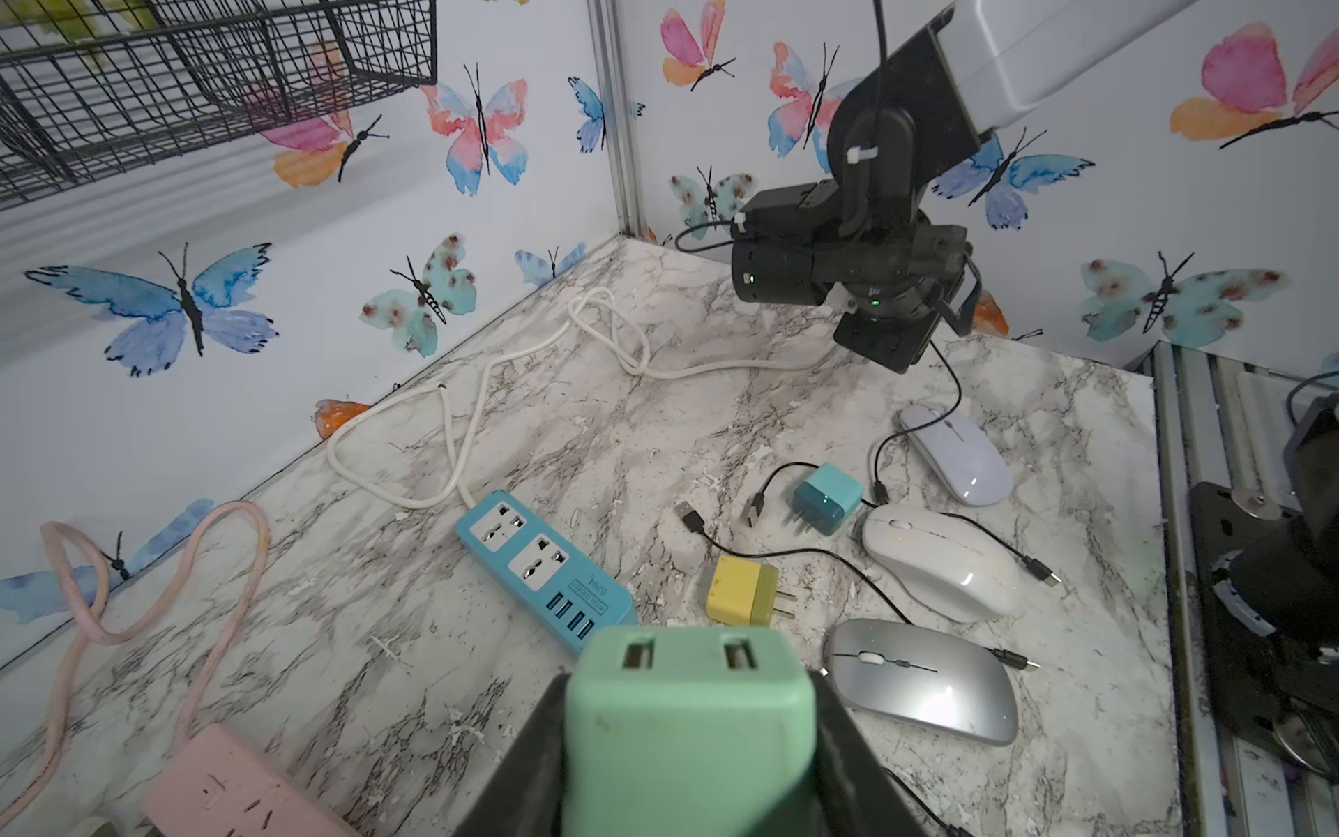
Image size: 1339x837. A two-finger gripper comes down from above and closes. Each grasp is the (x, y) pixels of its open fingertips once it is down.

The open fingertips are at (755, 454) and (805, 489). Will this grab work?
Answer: No

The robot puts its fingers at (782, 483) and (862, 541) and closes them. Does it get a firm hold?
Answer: Yes

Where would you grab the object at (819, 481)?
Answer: [[792, 481], [867, 528]]

